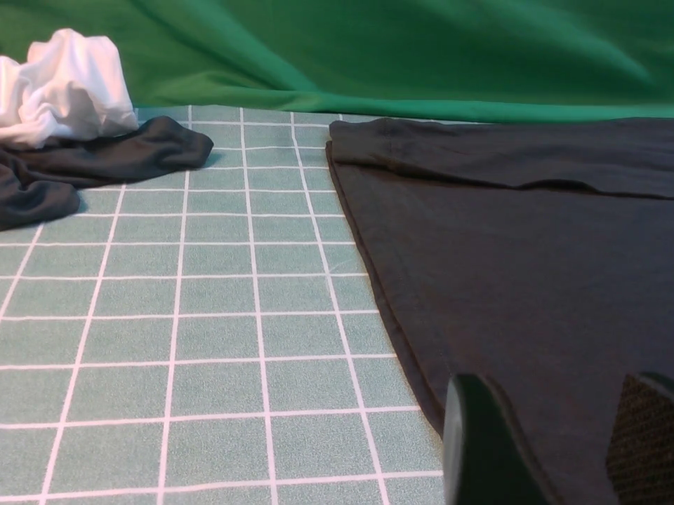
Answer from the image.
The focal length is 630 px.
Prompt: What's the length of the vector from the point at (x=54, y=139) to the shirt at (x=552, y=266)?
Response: ~39.0cm

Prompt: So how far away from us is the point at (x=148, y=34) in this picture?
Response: ~60.1cm

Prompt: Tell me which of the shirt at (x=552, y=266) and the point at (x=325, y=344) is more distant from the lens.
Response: The shirt at (x=552, y=266)

